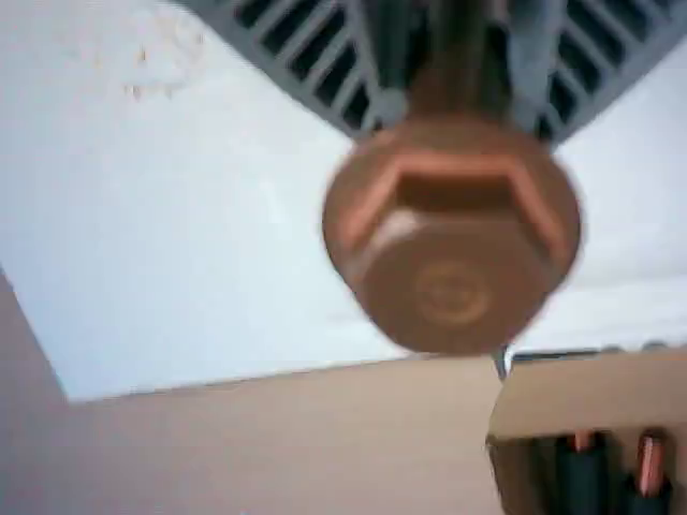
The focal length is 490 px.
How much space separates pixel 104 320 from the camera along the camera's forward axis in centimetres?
27.8

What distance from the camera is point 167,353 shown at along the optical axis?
11.09 inches

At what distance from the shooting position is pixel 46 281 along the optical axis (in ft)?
0.902

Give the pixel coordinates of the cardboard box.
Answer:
[601,402]

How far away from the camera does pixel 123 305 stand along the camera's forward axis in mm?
282

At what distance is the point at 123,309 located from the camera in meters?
0.281

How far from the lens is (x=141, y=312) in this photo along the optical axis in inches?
11.15

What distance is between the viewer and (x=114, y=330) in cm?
27.7

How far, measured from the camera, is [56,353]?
0.268 m
